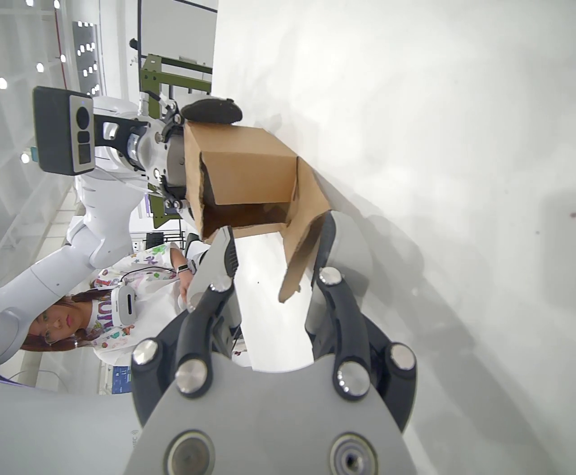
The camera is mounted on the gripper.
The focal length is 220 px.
what is the distance from camera to the spot at (69, 64) minus the distance to the spot at (305, 336)
Answer in inches.
Answer:
174.5 inches, approximately.
camera to the spot at (213, 356) longer than camera to the spot at (85, 56)? (Y/N)
Answer:
N.
How far do you reckon the spot at (69, 64) is from the spot at (42, 179), in inches?
Answer:
About 110.9 inches.
The spot at (226, 125) — depth, in inches?
Answer:
About 8.4 inches from the camera.
